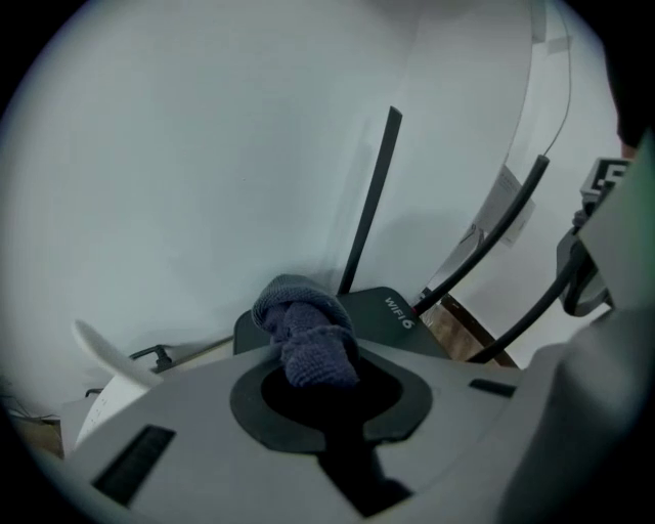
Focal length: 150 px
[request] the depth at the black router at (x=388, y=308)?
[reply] It's about 0.154 meters away.
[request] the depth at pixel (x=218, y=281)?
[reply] It's about 0.142 meters away.
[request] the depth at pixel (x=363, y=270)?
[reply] It's about 0.184 meters away.
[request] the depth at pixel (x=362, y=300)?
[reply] It's about 0.158 meters away.
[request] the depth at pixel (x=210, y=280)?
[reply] It's about 0.135 meters away.
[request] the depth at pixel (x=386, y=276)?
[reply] It's about 0.177 meters away.
